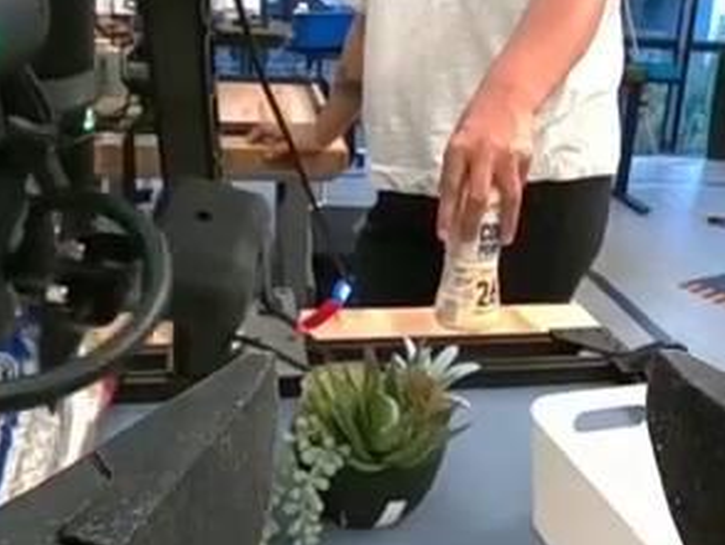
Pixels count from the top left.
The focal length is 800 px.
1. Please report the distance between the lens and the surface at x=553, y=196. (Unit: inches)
42.6 in
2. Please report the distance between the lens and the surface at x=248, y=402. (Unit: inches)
3.5 in
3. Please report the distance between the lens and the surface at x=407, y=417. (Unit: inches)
18.8 in
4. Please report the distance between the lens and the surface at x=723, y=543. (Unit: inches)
3.4 in
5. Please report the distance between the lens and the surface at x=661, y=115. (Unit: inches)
184.7 in
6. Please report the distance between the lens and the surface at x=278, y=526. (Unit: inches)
19.5 in
